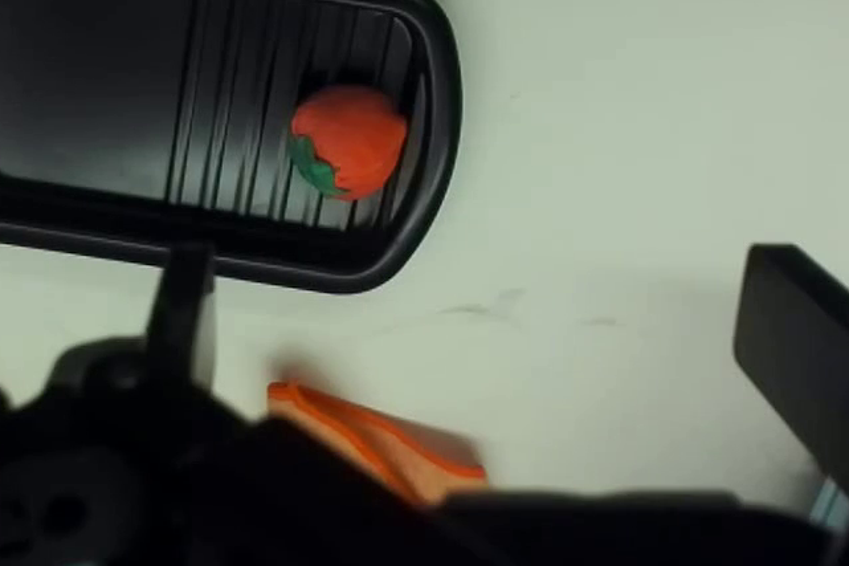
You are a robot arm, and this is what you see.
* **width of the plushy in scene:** 2 inches
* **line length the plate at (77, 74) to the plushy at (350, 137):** 6 inches
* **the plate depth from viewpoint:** 19 inches
